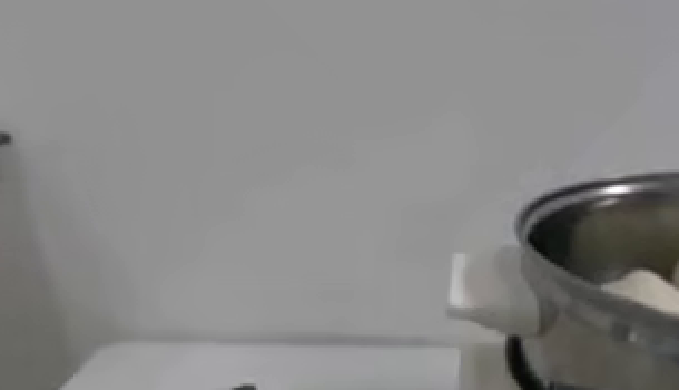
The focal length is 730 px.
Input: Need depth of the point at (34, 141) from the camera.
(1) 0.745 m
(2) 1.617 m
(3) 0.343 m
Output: 1
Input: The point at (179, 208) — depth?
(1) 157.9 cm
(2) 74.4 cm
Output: 2
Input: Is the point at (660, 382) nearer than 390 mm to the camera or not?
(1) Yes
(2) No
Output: 1
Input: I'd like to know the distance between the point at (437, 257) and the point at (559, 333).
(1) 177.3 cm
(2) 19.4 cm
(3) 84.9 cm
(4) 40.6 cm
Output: 4
